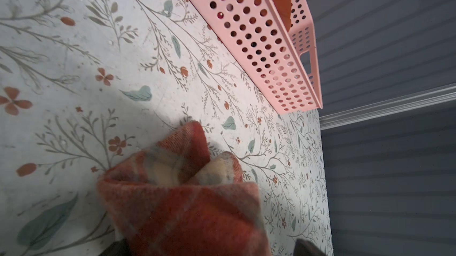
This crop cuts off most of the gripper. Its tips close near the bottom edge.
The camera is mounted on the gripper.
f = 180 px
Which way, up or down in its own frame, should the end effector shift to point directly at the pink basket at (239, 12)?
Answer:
Up.
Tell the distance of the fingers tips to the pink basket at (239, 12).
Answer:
Approx. 9.8 inches.
